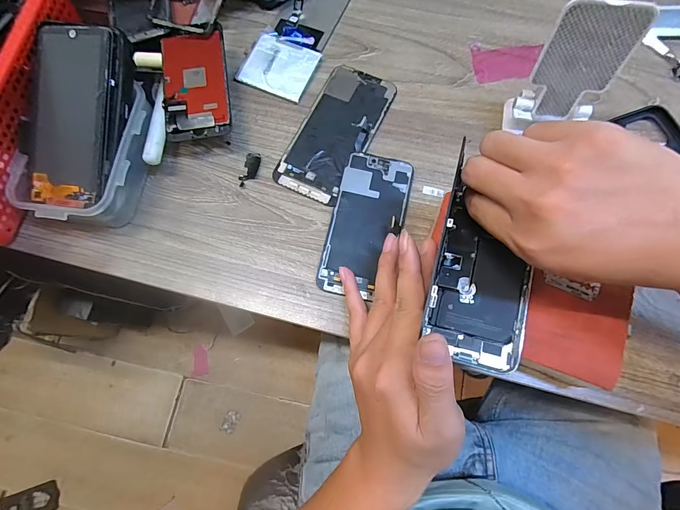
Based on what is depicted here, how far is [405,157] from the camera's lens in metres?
0.36

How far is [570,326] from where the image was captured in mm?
272

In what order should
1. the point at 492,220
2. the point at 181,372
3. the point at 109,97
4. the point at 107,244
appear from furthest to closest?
the point at 181,372
the point at 107,244
the point at 109,97
the point at 492,220

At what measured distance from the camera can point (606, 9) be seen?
25.5cm

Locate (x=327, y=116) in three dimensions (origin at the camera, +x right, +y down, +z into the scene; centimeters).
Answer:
(-1.3, -14.7, 37.3)

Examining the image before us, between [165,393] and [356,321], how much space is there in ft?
3.03

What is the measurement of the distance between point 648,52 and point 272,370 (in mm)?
987

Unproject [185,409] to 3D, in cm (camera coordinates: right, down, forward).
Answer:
(-43.1, 43.0, 98.5)

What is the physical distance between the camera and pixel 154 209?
350mm

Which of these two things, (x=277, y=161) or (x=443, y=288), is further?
(x=277, y=161)

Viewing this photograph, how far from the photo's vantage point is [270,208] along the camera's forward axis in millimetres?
349

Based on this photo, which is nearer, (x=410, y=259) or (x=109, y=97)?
(x=410, y=259)

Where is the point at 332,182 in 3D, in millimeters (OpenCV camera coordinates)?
(-8, -72, 351)

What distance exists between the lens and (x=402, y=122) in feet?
1.21

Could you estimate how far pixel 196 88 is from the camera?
34.7 centimetres

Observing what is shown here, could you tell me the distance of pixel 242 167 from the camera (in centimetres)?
35.9

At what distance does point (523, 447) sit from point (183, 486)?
0.89m

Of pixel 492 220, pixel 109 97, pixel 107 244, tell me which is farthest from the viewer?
pixel 107 244

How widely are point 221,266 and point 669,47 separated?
1.724 feet

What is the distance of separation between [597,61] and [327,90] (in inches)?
9.53

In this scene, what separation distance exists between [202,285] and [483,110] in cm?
33.3

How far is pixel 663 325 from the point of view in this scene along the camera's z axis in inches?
12.05
